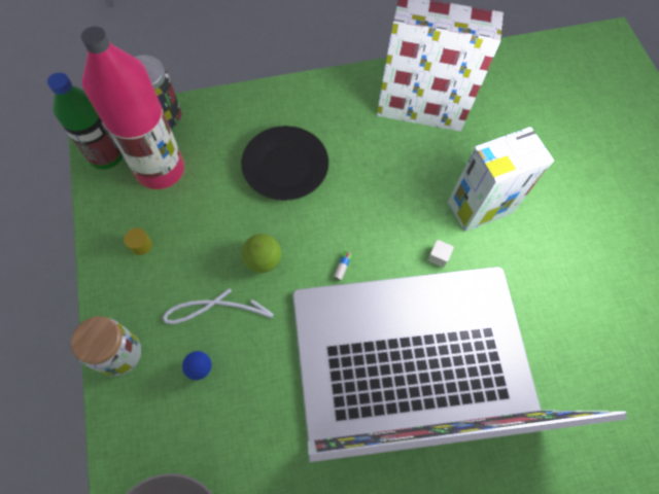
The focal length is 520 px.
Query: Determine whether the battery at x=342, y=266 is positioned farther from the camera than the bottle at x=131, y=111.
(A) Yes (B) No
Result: A
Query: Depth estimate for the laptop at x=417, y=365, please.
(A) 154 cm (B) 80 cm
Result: B
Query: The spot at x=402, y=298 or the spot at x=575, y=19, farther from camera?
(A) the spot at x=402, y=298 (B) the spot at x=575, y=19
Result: B
